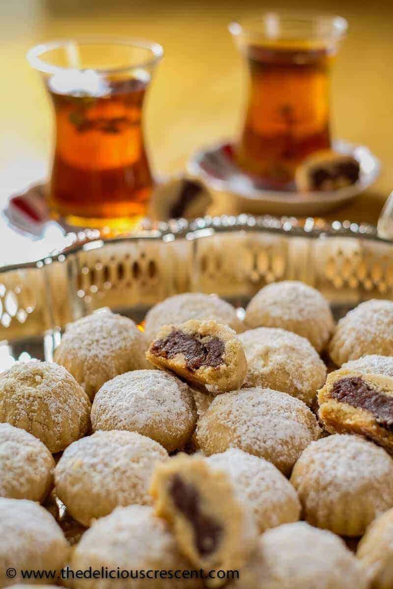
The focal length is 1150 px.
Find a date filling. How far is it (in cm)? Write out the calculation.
Position in the image: (195, 516)
Opposite edges: (174, 475), (213, 550)
Apparent size = √((213 − 174)² + (550 − 475)²) = 85 px
Real size ≈ 2.5 cm
Depth = focal length × real size / apparent size = 1150 × 2.5 / 85 = 33.8 cm
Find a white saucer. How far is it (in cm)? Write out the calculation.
Position in the image: (279, 200)
Opposite edges: (189, 170), (369, 185)
Apparent size = √((369 − 189)² + (185 − 170)²) = 181 px
Real size ≈ 10.1 cm
Depth = focal length × real size / apparent size = 1150 × 10.1 / 181 = 64.2 cm
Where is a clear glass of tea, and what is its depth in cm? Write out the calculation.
Position in the image: (98, 129)
Opposite edges: (94, 40), (101, 226)
Apparent size = √((101 − 94)² + (226 − 40)²) = 186 px
Real size ≈ 9.5 cm
Depth = focal length × real size / apparent size = 1150 × 9.5 / 186 = 58.7 cm
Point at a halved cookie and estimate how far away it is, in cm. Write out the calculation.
Position in the image: (204, 514)
Opposite edges: (168, 461), (239, 567)
Apparent size = √((239 − 168)² + (567 − 461)²) = 128 px
Real size ≈ 3.7 cm
Depth = focal length × real size / apparent size = 1150 × 3.7 / 128 = 33.2 cm
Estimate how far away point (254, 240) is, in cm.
53.3
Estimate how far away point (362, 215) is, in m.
0.64
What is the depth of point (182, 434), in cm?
42.1
